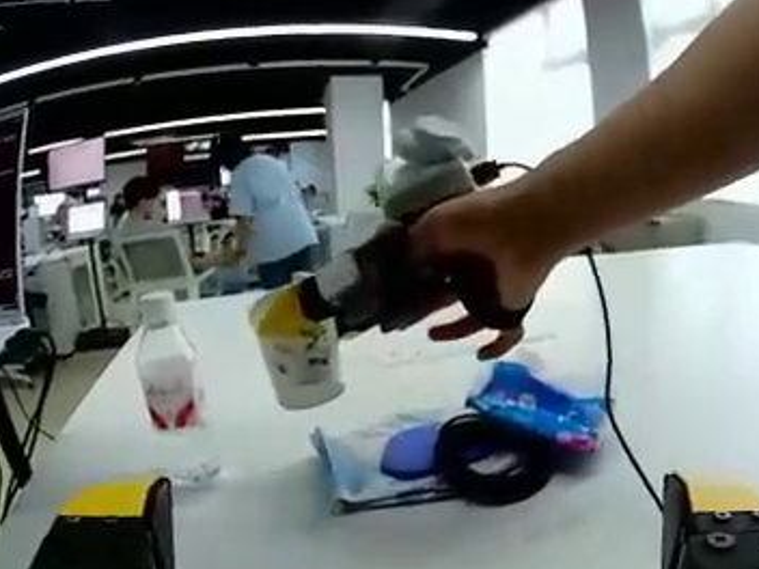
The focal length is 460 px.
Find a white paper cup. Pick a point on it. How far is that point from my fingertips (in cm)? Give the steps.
Where the fingertips would meet: at (394, 466), depth ≈ 12.4 cm
White paper cup: at (302, 361), depth ≈ 32.6 cm
Forward = object depth - fingertip depth = 32.6 - 12.4 = 20.2 cm
Right of the fingertips ≈ -7.1 cm
Down from the fingertips ≈ 0.1 cm
Distance = √(forward² + right² + down²) = √(20.2² + (-7.1)² + 0.1²) = 21.4 cm
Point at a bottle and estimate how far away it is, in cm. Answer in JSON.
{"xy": [169, 371], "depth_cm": 33.9}
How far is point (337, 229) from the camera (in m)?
3.31
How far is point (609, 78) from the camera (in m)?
2.94
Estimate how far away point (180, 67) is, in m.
4.50
